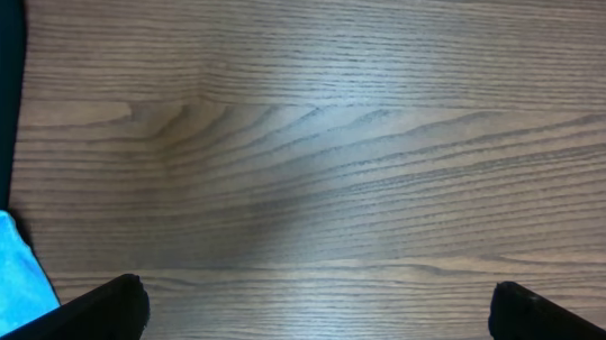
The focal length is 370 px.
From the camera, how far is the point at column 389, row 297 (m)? The camera is separated from the point at column 389, row 297 by 0.295 m.
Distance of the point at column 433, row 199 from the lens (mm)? Relative to the camera, the point at column 433, row 199 sits at a depth of 287 mm.
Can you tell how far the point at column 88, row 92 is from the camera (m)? From where the picture was taken, the point at column 88, row 92 is about 0.257 m away.
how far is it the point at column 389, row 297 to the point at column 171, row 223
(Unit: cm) The real-world distance between the point at column 389, row 297 and the point at column 171, row 223 is approximately 18.1 cm.
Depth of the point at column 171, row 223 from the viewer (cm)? From where the picture was taken, the point at column 171, row 223 is about 27.3 cm away.
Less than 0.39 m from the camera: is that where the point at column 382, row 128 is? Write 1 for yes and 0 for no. 1
